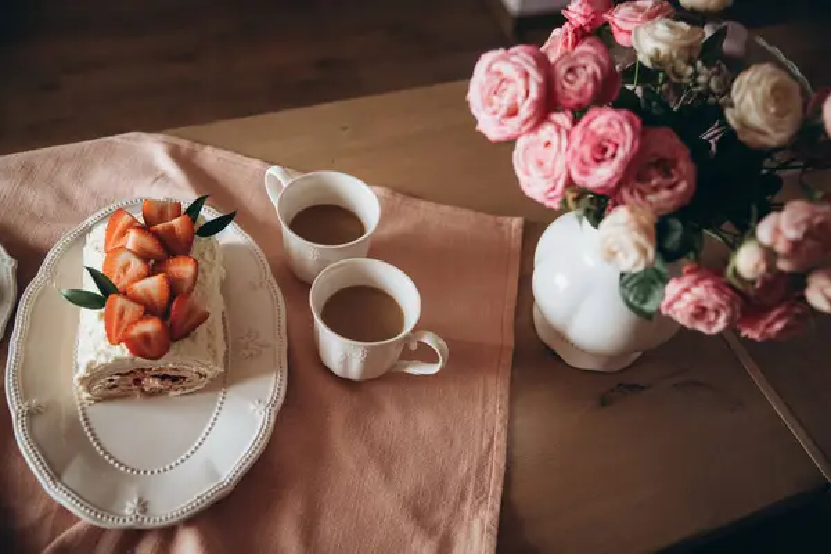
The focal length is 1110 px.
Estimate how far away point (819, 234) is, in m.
0.762
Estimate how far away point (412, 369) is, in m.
1.009
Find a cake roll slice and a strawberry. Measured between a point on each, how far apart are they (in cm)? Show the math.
Cake roll slice: at (179, 359), depth ≈ 92.7 cm
Strawberry: at (119, 316), depth ≈ 90.9 cm
Gap in the image plane ≈ 5.8 cm
Depth gap = 92.7 - 90.9 = 1.8 cm
Straight-line distance = sqrt(gap in the image plane^2 + depth gap^2) = sqrt(5.8^2 + 1.8^2) = 6.1 cm
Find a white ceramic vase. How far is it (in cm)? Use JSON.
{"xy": [587, 302], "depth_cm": 96.5}
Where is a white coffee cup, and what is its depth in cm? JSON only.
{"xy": [371, 352], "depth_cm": 97.1}
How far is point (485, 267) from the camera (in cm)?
112.6
